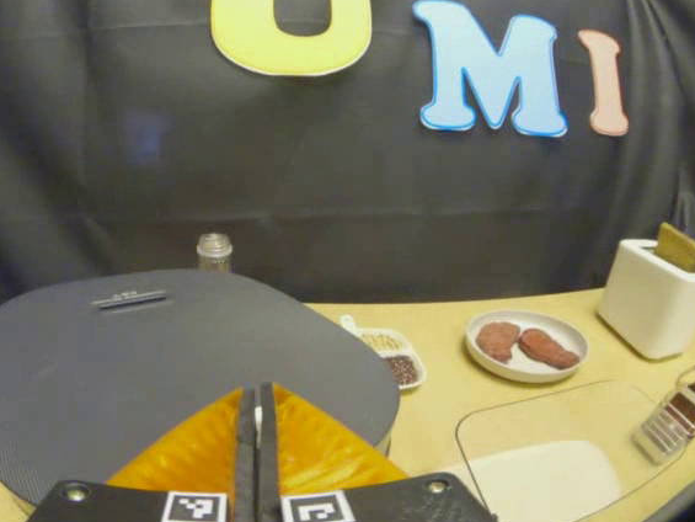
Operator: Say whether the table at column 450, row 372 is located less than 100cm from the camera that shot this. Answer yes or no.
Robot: Yes.
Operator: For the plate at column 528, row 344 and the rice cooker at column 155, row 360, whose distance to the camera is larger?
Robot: The plate is farther.
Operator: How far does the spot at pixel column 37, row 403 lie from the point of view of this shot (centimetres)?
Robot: Depth: 13.8cm.
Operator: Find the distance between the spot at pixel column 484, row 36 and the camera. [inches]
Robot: 26.3in.
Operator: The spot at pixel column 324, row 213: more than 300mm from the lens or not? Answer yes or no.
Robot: Yes.
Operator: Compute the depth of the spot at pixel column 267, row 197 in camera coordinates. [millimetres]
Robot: About 690mm.
